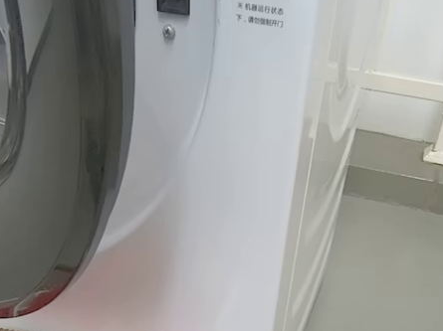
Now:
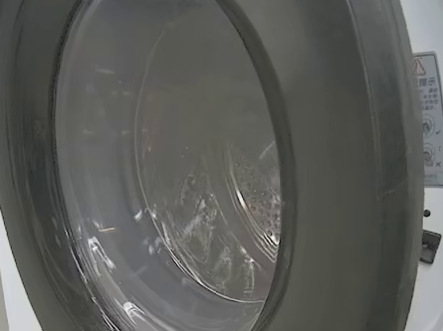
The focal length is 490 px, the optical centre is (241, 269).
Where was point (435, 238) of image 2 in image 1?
out of view
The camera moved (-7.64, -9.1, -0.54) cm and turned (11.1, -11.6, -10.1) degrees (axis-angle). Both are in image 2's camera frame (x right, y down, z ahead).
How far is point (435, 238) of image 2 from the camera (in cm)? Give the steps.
Match in image 1: out of view, so can't triangulate
Depth by eye ≈ 32.5 cm
